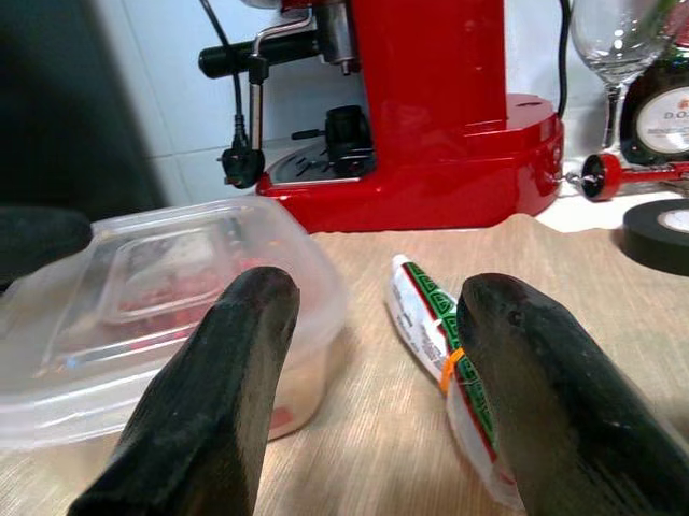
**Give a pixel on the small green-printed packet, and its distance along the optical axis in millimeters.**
<437, 338>, 181 millimetres

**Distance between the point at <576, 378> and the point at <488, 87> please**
307 millimetres

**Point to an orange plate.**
not found

